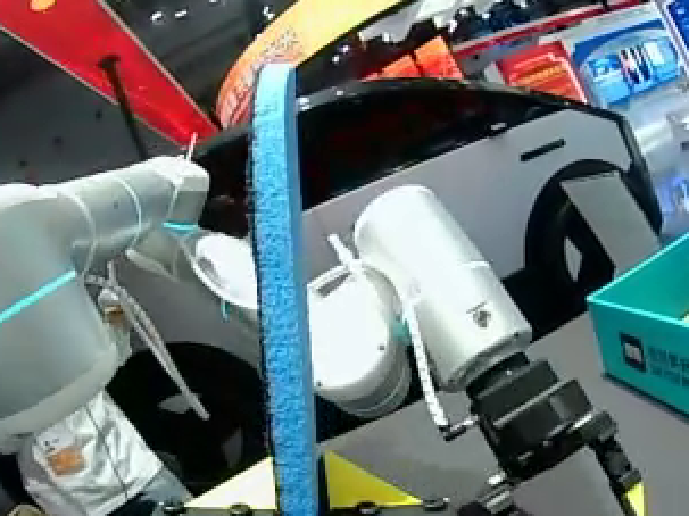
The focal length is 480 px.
Nearer to camera: the spot at pixel (608,301), or the insole seen at (287,444)?
The insole seen at (287,444)

Nearer to camera: the spot at pixel (471,182), or the spot at pixel (628,487)?
The spot at pixel (628,487)

Nearer to camera: the spot at pixel (483,55), or the spot at pixel (87,92)?
The spot at pixel (87,92)

Tell me the distance from the viewpoint to the spot at pixel (542,326). Report lengths in m.
~2.68 metres

What depth would a depth sensor at the camera report for the spot at pixel (606,267)? Report lengths in m.
~2.69 metres

Could you work out the distance between the spot at pixel (483,55) and the insole seen at (287,444)? Report lengths in m.
~7.90 metres

What is the direct line distance between the spot at pixel (608,301) and the spot at pixel (471,182)? Report lengths in m.
~2.02 metres

